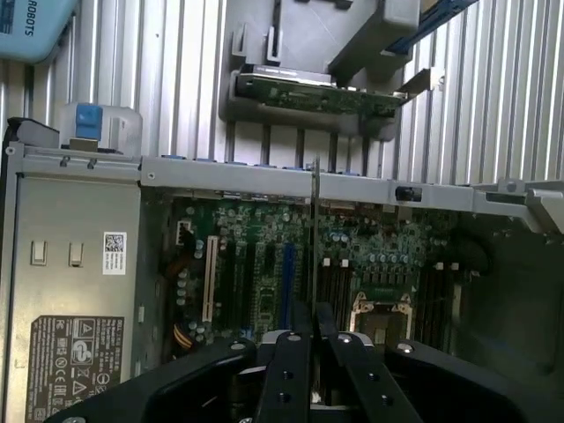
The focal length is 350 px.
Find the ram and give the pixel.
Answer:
(316, 239)

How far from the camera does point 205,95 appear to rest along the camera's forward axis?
374 millimetres

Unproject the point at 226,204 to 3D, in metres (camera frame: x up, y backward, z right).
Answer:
(0.012, -0.365, -0.057)

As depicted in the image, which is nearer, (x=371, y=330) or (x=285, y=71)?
(x=285, y=71)

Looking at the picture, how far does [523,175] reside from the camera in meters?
0.454

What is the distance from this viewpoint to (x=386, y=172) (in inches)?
16.49

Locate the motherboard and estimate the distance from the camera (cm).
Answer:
[264, 263], 37.5 cm

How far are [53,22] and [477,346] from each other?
53.6cm

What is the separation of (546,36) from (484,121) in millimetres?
150

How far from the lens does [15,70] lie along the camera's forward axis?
1.103ft

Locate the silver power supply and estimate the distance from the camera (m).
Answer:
(70, 291), 0.204 m

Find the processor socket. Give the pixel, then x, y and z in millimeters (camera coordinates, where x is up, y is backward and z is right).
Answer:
(380, 309), at (-109, -401, 115)

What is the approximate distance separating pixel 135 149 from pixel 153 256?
0.088 metres

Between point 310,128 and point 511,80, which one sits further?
point 511,80

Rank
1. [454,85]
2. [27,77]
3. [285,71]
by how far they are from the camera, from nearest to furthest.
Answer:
1. [285,71]
2. [27,77]
3. [454,85]

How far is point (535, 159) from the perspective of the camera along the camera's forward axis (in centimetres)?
45.7

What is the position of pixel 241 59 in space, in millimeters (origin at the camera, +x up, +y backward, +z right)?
(162, -359, -42)

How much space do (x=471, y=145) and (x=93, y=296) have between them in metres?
0.448

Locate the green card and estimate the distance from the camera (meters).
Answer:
(326,92), 0.323 meters

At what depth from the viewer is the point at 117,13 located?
0.354 meters

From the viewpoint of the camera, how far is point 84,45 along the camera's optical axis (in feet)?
1.143

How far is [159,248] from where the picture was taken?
305 mm
